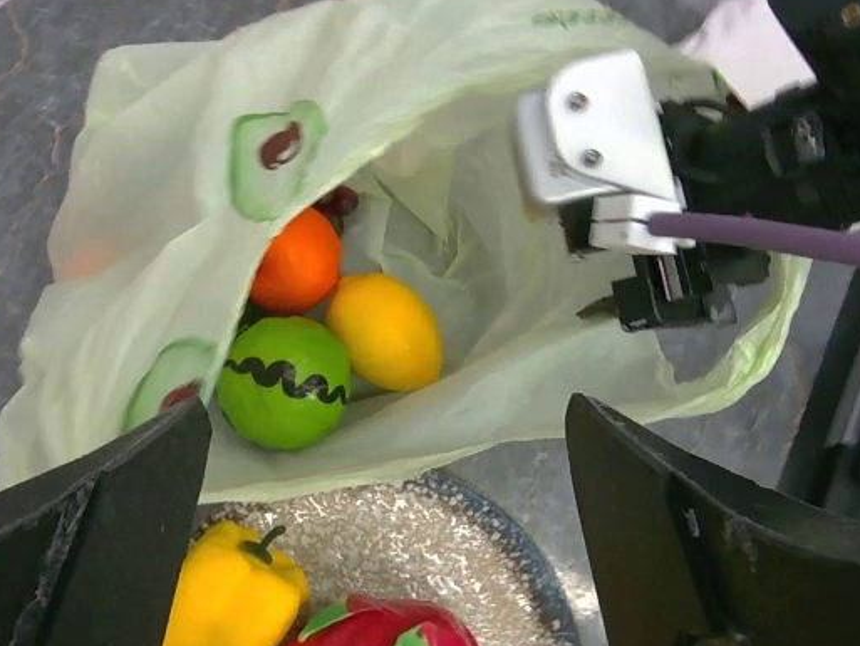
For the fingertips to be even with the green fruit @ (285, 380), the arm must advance 133 mm.
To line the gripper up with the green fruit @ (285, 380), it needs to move 58 mm left.
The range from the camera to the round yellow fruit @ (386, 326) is 412 mm.
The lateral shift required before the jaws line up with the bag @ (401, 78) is 5 mm right.
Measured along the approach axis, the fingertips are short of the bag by 152 mm.
